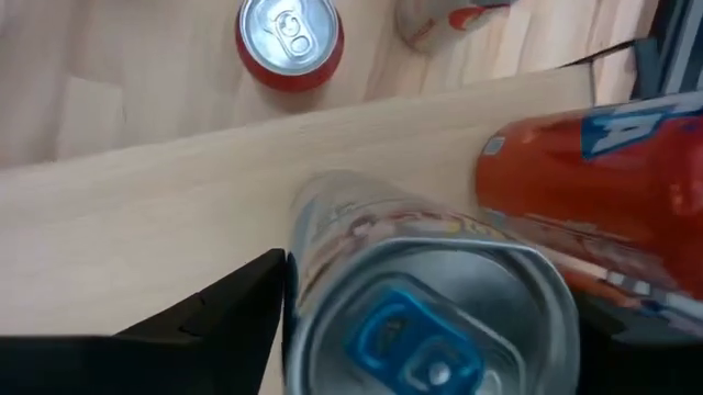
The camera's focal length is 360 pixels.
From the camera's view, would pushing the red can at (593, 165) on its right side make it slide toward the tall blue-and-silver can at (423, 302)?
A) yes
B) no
A) yes
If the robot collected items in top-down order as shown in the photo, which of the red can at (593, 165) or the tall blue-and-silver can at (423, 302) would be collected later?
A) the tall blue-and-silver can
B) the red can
A) the tall blue-and-silver can
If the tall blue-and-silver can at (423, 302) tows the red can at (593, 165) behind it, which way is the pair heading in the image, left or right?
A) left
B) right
A) left
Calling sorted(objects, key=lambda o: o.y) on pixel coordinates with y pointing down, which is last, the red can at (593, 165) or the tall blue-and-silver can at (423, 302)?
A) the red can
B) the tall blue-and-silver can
B) the tall blue-and-silver can
